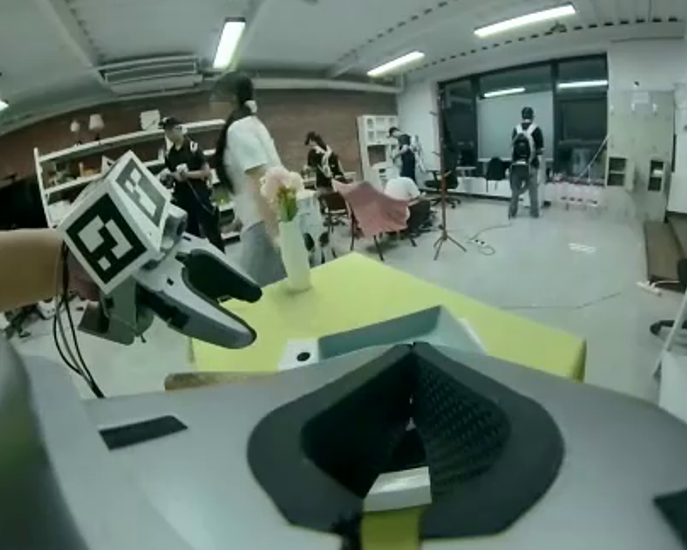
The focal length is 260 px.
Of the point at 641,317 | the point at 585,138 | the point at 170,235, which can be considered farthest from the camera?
the point at 585,138

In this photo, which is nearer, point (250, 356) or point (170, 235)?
point (170, 235)

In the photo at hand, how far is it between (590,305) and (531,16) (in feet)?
9.489

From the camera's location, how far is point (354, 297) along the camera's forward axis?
71.6 cm

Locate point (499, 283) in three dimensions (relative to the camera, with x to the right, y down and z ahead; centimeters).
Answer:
(128.6, 11.7, 191.9)

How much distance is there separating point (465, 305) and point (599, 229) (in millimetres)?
3299

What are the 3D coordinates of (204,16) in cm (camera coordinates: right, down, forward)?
(-173.9, -261.2, 189.2)

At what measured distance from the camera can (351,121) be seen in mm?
4718

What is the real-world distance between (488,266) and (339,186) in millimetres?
1718

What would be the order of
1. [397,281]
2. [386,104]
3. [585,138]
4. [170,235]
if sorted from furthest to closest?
[386,104] > [585,138] > [397,281] > [170,235]

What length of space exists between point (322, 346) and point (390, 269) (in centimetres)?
49.9

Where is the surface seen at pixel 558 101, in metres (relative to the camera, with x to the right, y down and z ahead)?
(3.347, -2.696, 2.534)

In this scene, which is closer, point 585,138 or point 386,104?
point 585,138

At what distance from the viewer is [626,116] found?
157.2cm

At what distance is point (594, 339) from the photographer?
3.689 ft

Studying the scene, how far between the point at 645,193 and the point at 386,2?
4.148m

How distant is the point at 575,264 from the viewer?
69.81 inches

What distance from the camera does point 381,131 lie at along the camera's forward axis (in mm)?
4918

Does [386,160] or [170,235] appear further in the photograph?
[386,160]

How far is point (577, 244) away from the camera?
6.700 feet

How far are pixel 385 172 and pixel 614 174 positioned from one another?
4164 mm

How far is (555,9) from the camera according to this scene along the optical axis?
1060mm

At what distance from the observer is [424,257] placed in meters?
2.613
